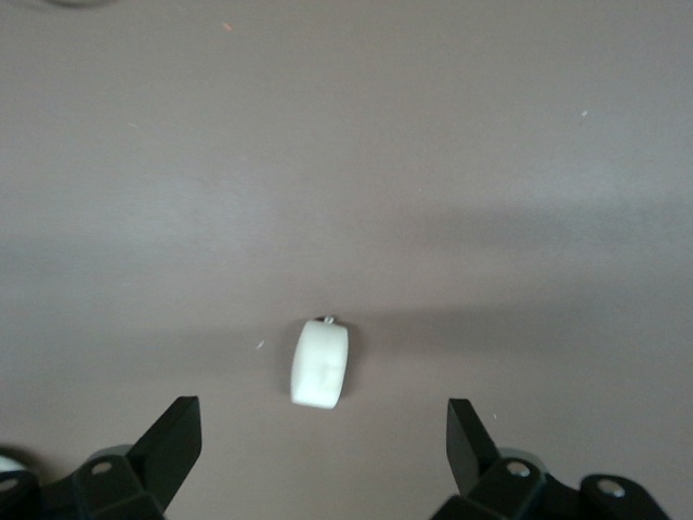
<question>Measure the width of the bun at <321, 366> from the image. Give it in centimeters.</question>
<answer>3.9</answer>
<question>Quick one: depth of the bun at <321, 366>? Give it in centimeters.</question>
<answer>30.2</answer>
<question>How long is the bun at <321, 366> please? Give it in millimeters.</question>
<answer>68</answer>
